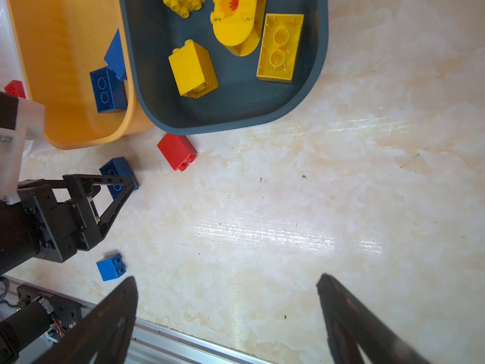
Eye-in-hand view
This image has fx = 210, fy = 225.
Question: In the approach direction, what's the distance between the fingertips and the shallow yellow plastic tub near (66, 22), in centimeters? Roughly is fine. Use a full sentence.
Answer: Along where the gripper points, the separation between its tips and the shallow yellow plastic tub near (66, 22) is 28 cm.

Question: What is the forward (approach-axis) distance from the jaw tips to the red lego near (176, 147), in centimeters? Roughly is fine. Use a full sentence.
Answer: For the fingertips to be even with the red lego near (176, 147), the arm must advance 17 cm.

Question: Compute the x-y correction (gripper frame, no approach) needed to point the gripper at the shallow yellow plastic tub near (66, 22). Give it in centimeters. Roughly is fine. Use a full sentence.
Answer: The sideways and vertical offset from the gripper's axis to the shallow yellow plastic tub near (66, 22) is 22 cm to the left and 13 cm up.

Question: How far do the fingertips need to slide left or right to match up with the red lego near (176, 147), in centimeters? Roughly is fine. Use a full sentence.
Answer: The horizontal offset in the image from the tool tip to the red lego near (176, 147) is 6 cm to the left.

